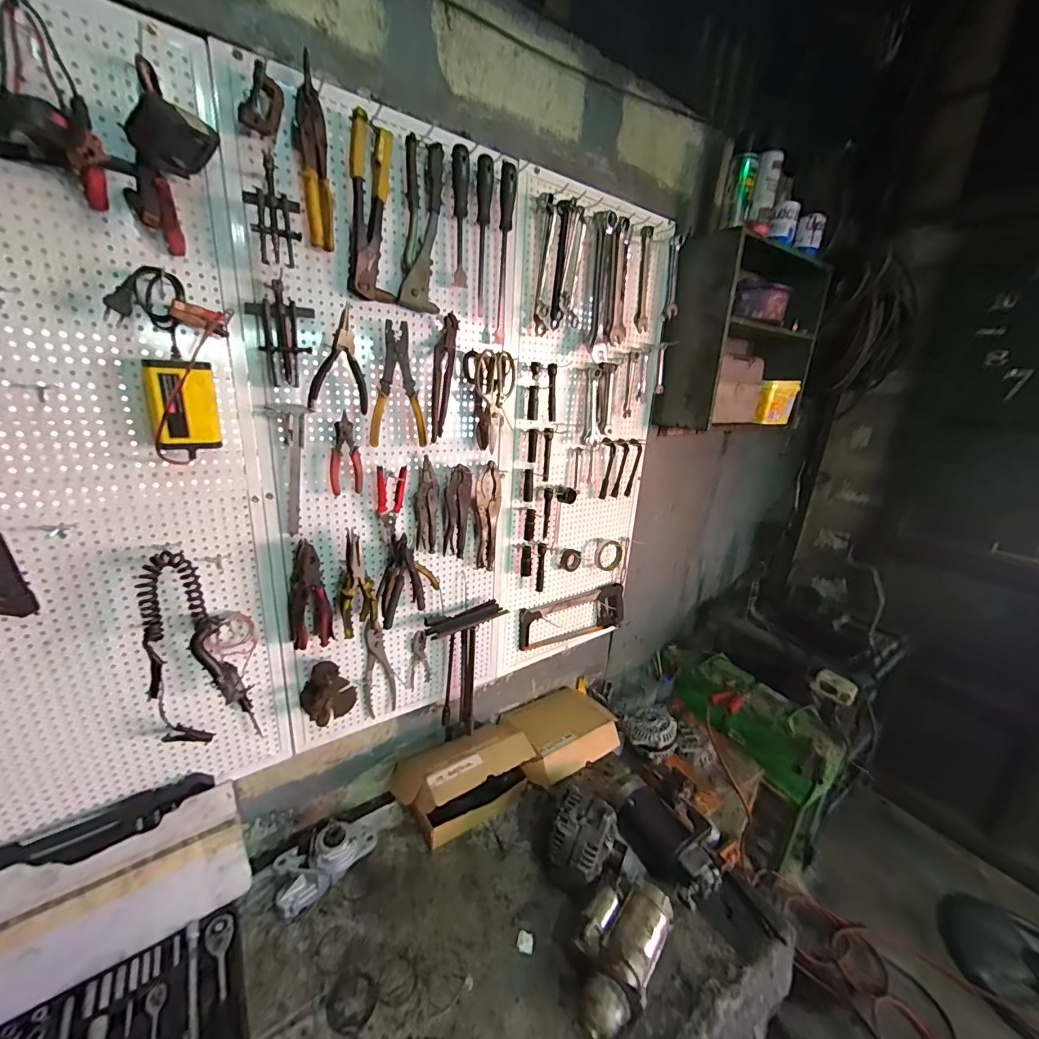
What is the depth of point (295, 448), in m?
0.766
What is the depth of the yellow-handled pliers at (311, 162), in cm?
65.7
